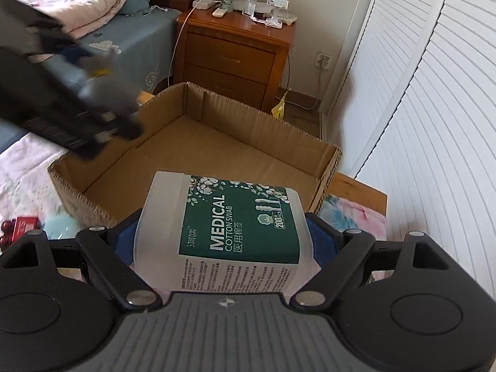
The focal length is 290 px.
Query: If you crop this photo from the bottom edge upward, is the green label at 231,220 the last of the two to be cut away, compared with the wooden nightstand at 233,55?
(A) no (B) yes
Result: (A)
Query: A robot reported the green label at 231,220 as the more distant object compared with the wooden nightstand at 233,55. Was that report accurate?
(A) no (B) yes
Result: (A)
